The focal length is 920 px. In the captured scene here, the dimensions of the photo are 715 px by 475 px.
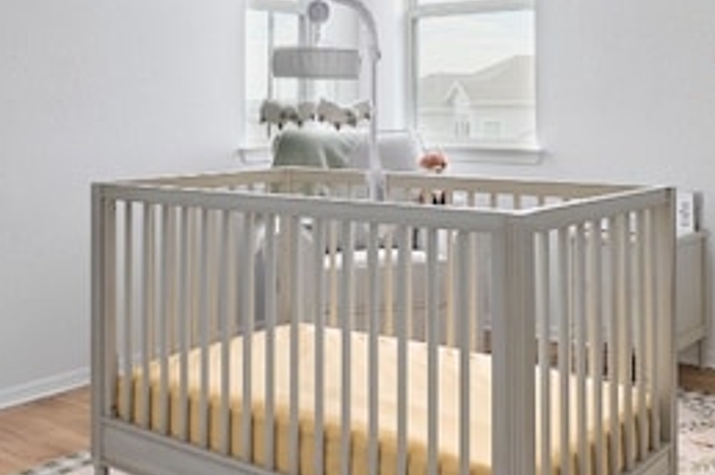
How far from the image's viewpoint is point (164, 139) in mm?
3924

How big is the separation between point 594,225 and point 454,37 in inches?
109

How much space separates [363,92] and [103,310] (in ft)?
8.63

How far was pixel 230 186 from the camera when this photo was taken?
115 inches

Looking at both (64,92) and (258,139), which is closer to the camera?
(64,92)

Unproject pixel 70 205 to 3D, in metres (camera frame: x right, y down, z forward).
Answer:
(-1.08, -0.13, 3.61)

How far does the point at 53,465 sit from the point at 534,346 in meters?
1.79

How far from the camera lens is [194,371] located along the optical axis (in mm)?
2330

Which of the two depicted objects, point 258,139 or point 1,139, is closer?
point 1,139

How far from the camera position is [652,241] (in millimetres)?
2035

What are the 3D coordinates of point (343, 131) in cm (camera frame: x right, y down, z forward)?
(-6, -49, 416)

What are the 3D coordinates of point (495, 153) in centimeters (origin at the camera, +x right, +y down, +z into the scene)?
(65, -40, 426)

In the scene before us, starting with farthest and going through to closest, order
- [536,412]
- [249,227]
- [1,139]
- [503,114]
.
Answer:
[503,114]
[1,139]
[249,227]
[536,412]

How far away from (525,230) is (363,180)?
134 centimetres

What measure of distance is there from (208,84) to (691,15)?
2.07 m

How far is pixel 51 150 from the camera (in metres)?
3.53

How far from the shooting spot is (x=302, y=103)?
3900 millimetres

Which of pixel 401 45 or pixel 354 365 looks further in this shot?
pixel 401 45

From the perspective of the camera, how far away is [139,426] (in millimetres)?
2392

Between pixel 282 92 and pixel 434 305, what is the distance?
2869mm

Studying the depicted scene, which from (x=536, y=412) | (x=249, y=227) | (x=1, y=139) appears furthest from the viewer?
(x=1, y=139)

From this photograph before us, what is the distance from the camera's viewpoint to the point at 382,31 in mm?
4619

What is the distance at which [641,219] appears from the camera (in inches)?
78.8
